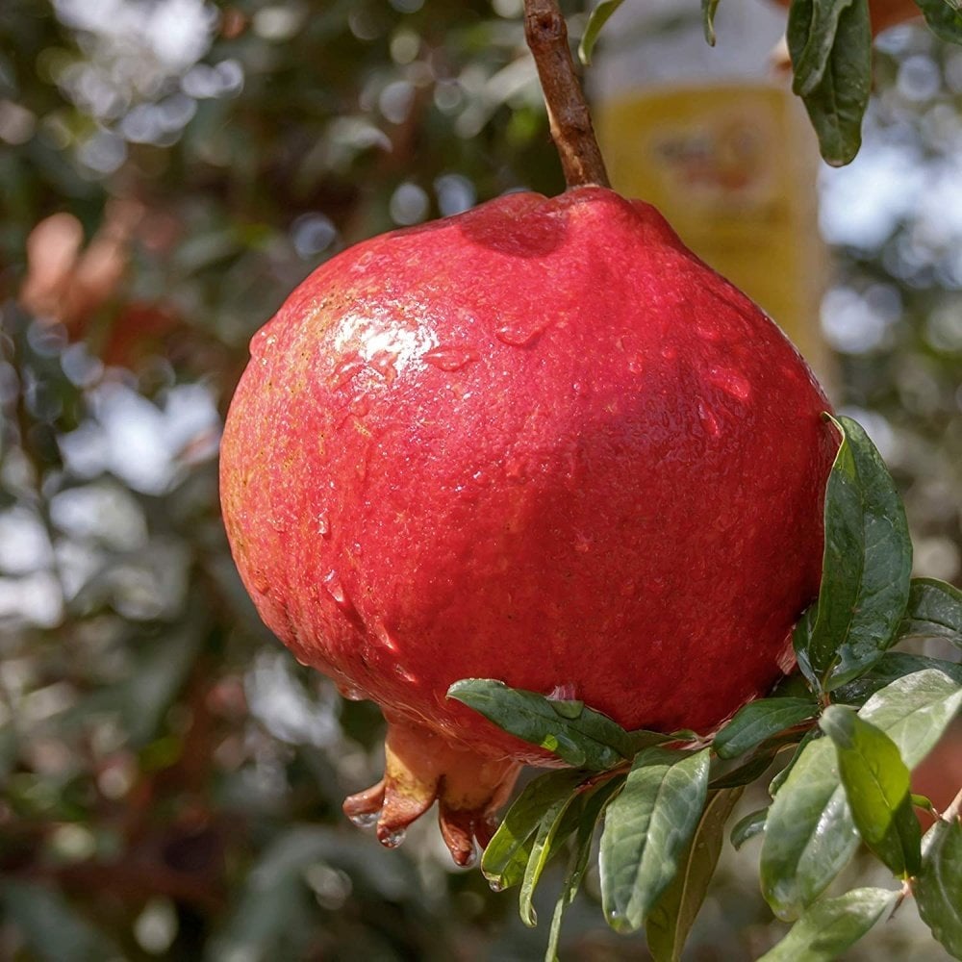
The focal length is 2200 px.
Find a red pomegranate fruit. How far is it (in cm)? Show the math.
Location: (524, 485)
Edges: (245, 581), (818, 389)
Span in the image = √((818 − 245)² + (581 − 389)²) = 604 px
Physical span ≈ 8.9 cm
Distance = focal length × physical span / span in the image = 2200 × 8.9 / 604 = 32.4 cm
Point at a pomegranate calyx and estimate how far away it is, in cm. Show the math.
Location: (432, 782)
Edges: (349, 796), (507, 797)
Span in the image = √((507 − 349)² + (797 − 796)²) = 158 px
Physical span ≈ 2.6 cm
Distance = focal length × physical span / span in the image = 2200 × 2.6 / 158 = 36.2 cm
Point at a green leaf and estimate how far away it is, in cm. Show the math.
Location: (859, 564)
Edges: (849, 679), (865, 433)
Span in the image = √((865 − 849)² + (679 − 433)²) = 247 px
Physical span ≈ 3.6 cm
Distance = focal length × physical span / span in the image = 2200 × 3.6 / 247 = 32.1 cm
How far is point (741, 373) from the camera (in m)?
0.33
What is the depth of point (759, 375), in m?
0.33
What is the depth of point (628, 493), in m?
0.32
